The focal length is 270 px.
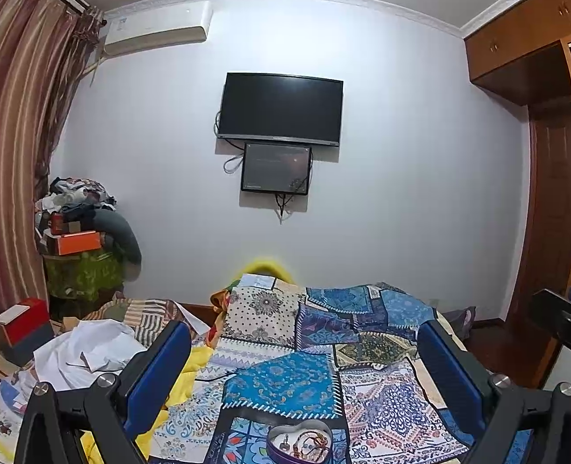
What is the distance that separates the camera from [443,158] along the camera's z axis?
64.39 inches

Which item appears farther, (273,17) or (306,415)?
(273,17)

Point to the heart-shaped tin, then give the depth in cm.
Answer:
[300,446], 30.4 cm

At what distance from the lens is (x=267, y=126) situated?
1.532 m

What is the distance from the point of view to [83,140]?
1564 millimetres

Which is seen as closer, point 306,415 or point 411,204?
point 306,415

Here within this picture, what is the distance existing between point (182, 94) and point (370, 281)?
1.783 metres

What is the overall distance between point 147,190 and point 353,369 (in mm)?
1642

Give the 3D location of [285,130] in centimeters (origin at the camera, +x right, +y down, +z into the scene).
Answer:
(-0.6, -60.4, 153.7)

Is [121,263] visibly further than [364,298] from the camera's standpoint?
Yes

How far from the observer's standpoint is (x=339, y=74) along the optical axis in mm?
1559

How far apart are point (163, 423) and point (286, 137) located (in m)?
1.498

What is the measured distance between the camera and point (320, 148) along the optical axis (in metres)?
1.624

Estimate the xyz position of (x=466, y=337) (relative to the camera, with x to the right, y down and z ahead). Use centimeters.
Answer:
(123.6, 71.7, 146.7)

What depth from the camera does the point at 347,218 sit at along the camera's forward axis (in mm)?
1684

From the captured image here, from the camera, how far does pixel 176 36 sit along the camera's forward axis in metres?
1.427

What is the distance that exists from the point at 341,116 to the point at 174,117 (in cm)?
106.8

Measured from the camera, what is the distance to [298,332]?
80.4cm
